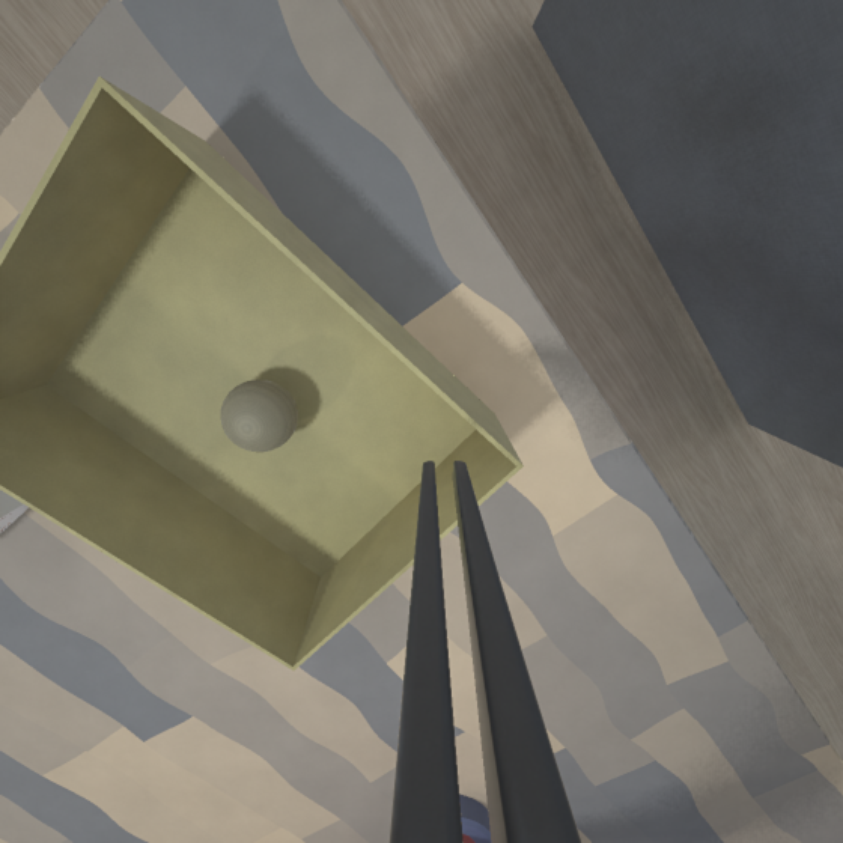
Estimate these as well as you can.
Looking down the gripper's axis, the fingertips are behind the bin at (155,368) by 11.1 cm.
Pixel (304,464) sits 14.5 cm from the gripper's fingertips.
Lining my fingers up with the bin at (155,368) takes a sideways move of 15.8 cm to the left.
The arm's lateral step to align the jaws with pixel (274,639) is 8.8 cm to the left.
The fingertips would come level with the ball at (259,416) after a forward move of 7.0 cm.
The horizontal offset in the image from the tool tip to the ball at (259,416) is 8.8 cm to the left.
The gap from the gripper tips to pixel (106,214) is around 18.4 cm.
